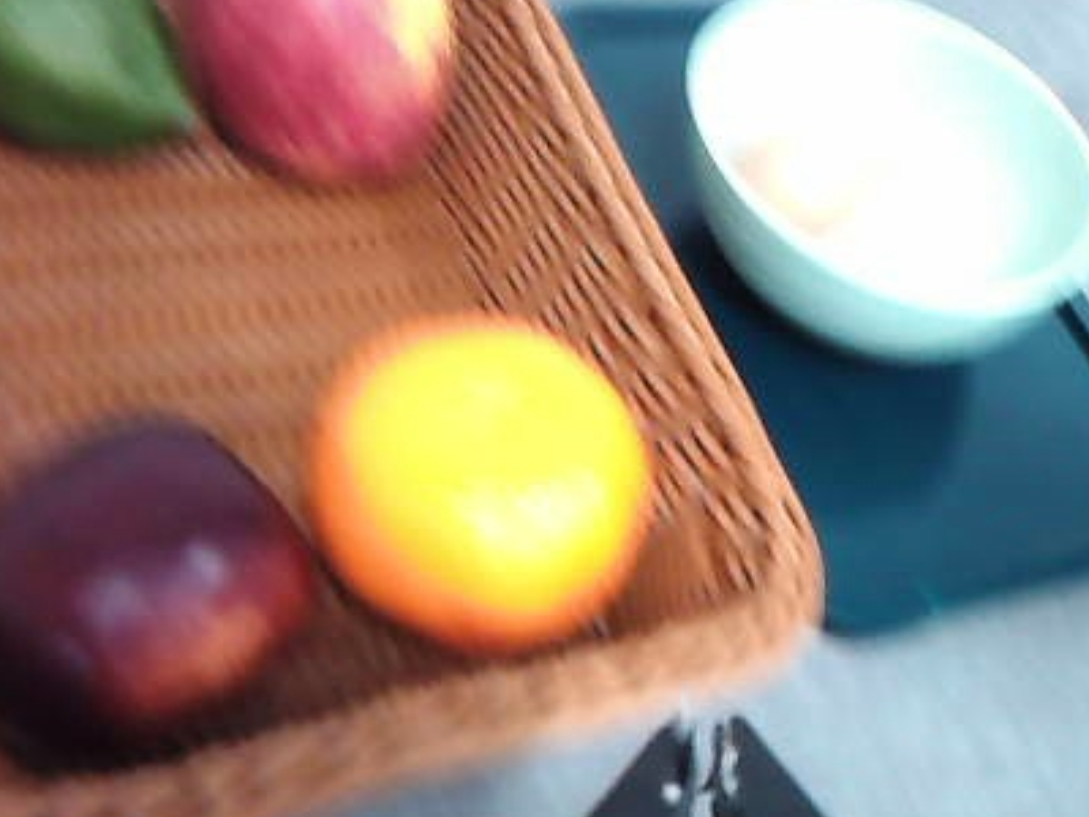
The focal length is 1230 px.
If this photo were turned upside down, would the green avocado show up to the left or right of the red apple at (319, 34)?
right

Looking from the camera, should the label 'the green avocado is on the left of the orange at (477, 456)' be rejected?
no

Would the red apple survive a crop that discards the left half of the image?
no

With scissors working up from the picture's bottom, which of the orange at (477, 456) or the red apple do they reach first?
the orange

